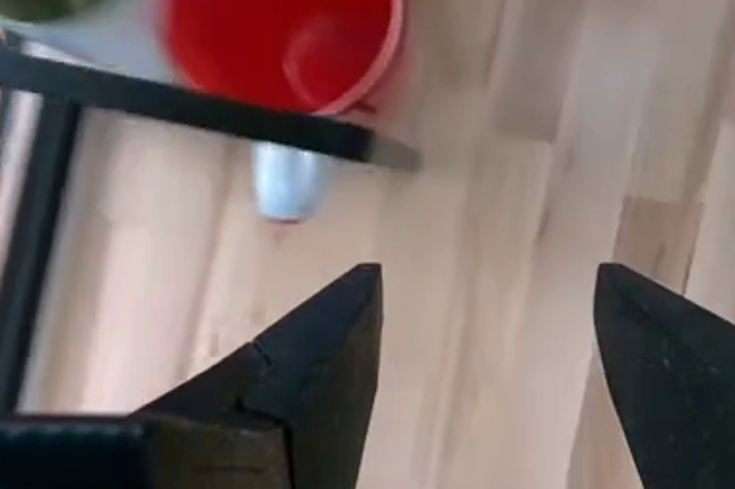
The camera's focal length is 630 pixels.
Operator: What's the straight-line gap from fingertip to the red mug at (282, 4)? Tell me briefly.
Robot: 199 mm from the fingertips.
Operator: What translation of the gripper, in its own frame, lands the fingertips on the black frame bar at (107, 90)? Tell me briefly.
Robot: Move the gripper 110 mm left, 18 mm up and 88 mm forward.
